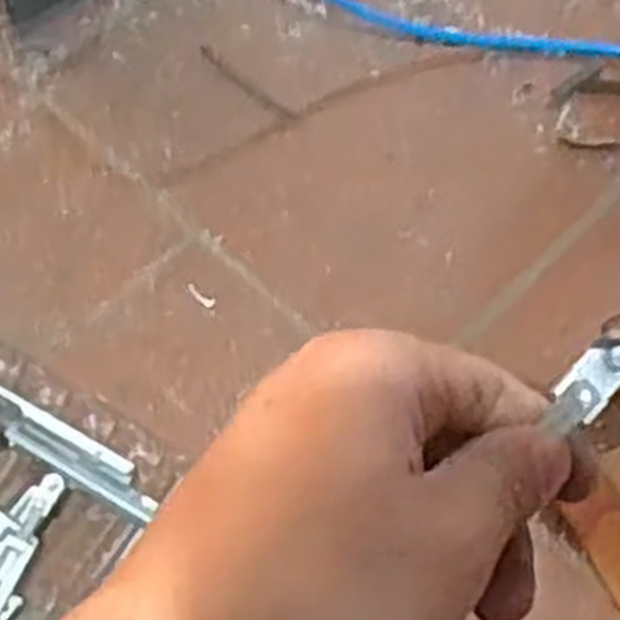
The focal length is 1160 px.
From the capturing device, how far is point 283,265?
34.07 inches

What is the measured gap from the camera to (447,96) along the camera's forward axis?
940 millimetres

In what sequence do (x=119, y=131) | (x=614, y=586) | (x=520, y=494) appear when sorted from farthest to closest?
(x=119, y=131) → (x=614, y=586) → (x=520, y=494)

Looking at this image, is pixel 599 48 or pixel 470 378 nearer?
pixel 470 378

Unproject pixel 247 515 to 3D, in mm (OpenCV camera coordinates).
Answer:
(-14, 45, 251)

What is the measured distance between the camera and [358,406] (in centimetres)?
26.6

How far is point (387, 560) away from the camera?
25.4 centimetres

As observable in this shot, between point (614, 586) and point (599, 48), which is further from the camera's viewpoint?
point (599, 48)

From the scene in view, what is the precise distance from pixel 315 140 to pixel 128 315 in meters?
0.210

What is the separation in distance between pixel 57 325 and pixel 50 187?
0.120 meters

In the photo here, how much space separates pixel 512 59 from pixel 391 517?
2.492 ft

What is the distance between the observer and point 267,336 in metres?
0.834

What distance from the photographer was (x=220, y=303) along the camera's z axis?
0.850m

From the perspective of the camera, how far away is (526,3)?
3.271 ft

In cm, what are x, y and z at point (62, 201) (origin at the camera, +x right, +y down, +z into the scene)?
(-18.9, -8.3, 87.9)

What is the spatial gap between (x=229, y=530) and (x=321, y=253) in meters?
0.629

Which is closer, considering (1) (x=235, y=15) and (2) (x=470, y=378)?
(2) (x=470, y=378)

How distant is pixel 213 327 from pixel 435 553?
58.8 centimetres

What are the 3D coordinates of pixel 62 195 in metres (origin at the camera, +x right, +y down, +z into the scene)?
(-0.190, -0.088, 0.882)

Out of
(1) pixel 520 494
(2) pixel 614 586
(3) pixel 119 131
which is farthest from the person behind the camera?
(3) pixel 119 131

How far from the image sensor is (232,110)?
927mm

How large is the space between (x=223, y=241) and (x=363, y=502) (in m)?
0.632

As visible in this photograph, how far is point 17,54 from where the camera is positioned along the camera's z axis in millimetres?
939
